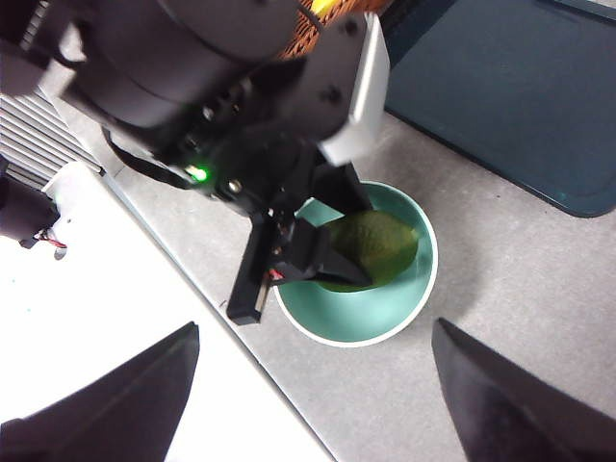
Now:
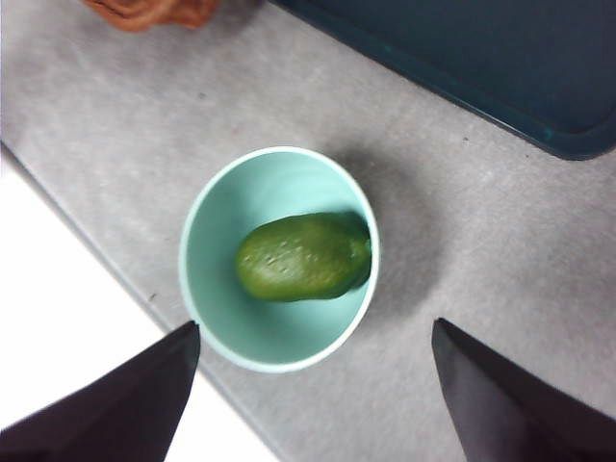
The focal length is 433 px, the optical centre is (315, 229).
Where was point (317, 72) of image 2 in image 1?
[383, 140]
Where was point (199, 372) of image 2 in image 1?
[257, 370]
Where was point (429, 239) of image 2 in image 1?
[467, 268]
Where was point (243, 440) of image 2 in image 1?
[292, 431]
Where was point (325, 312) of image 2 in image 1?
[380, 317]
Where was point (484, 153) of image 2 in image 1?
[512, 207]
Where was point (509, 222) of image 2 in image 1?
[531, 259]
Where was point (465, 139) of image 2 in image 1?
[497, 196]
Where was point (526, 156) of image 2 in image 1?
[545, 212]
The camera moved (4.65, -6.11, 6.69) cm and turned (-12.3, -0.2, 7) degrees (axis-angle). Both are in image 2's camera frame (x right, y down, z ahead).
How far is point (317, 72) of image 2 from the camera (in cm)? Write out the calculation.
In image 1: (383, 140)
Lens distortion: small
Corrected for the turn = (383, 140) rotated by (12.3, 0.2, -7) degrees = (371, 29)
Parallax in x = 371 - 317 = 54 px
Pixels from centre = 371 - 315 = 56 px
Depth = (focal length * move right - pixels from centre * move ahead) / parallax = (433 * 4.65 - 56 * 6.69) / 54 = (2013.45 - 374.64) / 54 = 1638.81 / 54 = 30.3 cm
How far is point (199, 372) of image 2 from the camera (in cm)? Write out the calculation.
In image 1: (257, 370)
Lens distortion: small
Corrected for the turn = (257, 370) rotated by (12.3, 0.2, -7) degrees = (272, 278)
Parallax in y = 278 - 372 = -94 px
Pixels from centre = 278 - 229 = 49 px
Depth = (focal length * move down - pixels from centre * move ahead) / parallax = (433 * (-6.11) - 49 * 6.69) / (-94) = (-2645.63 - 327.81) / (-94) = -2973.44 / (-94) = 31.6 cm
